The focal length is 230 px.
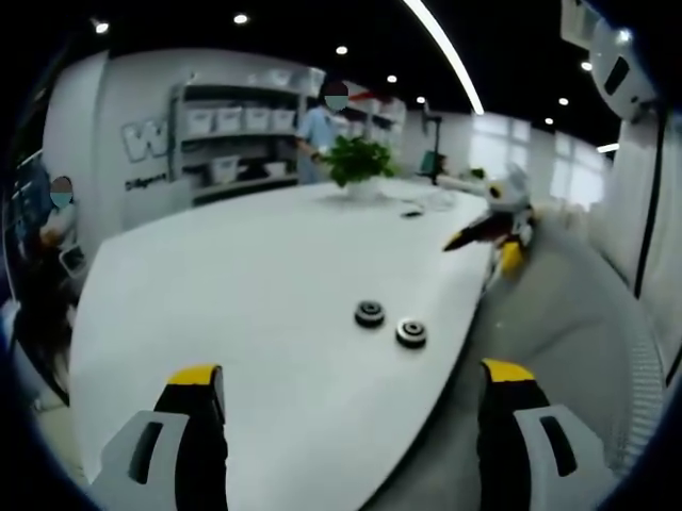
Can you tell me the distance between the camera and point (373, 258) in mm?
497

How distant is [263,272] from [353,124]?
3.582 m

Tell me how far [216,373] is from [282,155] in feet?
10.850

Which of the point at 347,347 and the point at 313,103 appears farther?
the point at 313,103

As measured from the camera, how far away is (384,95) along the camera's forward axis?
11.551 feet

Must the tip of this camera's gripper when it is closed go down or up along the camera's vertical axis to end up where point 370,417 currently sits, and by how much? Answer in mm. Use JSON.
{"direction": "down", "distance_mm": 96}

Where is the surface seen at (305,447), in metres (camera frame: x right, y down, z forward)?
(-0.037, 0.168, 0.150)

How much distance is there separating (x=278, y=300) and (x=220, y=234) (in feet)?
1.303

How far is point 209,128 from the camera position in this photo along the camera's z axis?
1.599 metres

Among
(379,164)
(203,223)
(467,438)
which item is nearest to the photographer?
(467,438)

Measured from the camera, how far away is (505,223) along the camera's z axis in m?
0.326

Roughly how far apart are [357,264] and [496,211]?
0.298m

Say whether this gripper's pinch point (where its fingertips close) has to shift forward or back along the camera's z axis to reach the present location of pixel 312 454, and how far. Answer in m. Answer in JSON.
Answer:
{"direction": "forward", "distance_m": 0.029}

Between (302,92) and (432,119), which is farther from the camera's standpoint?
(302,92)

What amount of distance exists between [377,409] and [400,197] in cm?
112.1

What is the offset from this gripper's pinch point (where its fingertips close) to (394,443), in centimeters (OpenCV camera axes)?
(4.1, 11.1, 4.1)

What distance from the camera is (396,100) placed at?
3660mm

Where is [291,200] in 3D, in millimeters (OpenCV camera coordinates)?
(-257, -281, 1011)

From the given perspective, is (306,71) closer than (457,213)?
No

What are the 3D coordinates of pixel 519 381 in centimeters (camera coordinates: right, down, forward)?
(7.6, 5.3, 6.7)

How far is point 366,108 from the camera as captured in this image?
3.200 metres

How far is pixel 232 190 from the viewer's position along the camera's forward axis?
2374 mm

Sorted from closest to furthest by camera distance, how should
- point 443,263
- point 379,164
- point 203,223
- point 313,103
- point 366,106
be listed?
point 443,263 → point 203,223 → point 379,164 → point 313,103 → point 366,106

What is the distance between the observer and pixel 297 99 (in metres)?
2.283

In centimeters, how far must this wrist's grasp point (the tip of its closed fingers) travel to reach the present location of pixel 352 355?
15.5

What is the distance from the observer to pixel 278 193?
1.181 meters

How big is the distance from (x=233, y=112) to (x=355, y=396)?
247.7 centimetres
